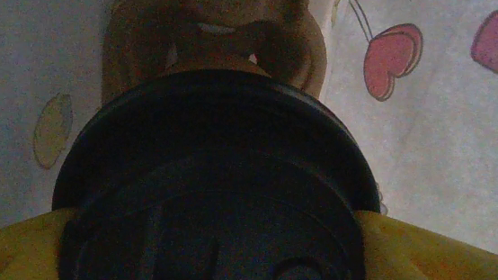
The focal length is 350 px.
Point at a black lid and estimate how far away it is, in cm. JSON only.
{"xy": [217, 184], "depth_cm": 6.1}
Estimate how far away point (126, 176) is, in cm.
6.4
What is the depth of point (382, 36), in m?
0.20
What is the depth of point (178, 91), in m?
0.07
